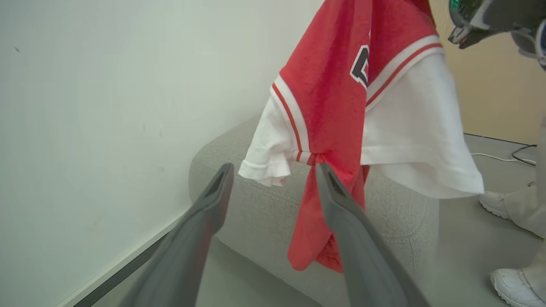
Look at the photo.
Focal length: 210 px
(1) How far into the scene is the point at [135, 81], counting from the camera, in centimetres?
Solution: 48.4 centimeters from the camera.
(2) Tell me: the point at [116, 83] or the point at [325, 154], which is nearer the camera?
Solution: Should be the point at [325, 154].
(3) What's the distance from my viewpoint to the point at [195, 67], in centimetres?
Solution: It's roughly 60.7 centimeters from the lens.
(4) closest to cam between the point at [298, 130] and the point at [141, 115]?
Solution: The point at [298, 130], I think.
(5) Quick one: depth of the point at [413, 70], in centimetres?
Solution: The camera is 17.0 centimeters from the point at [413, 70].
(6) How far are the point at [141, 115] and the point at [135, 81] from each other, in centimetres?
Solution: I get 8.3 centimeters.
